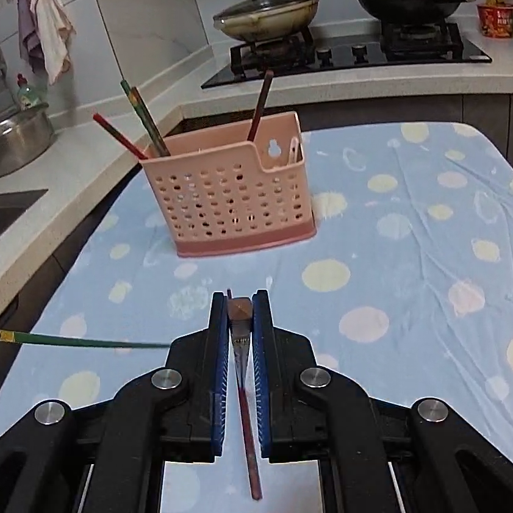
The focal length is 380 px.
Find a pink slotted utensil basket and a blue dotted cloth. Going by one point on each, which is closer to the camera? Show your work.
Pink slotted utensil basket: pixel (227, 196), depth ≈ 43.4 cm
Blue dotted cloth: pixel (437, 279), depth ≈ 35.5 cm
Compare the depths: 35.5 < 43.4
Closer: blue dotted cloth
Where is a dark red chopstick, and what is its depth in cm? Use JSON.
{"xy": [98, 116], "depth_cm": 37.8}
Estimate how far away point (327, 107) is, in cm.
81.0
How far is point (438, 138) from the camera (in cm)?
58.2
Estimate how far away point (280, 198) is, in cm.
43.7
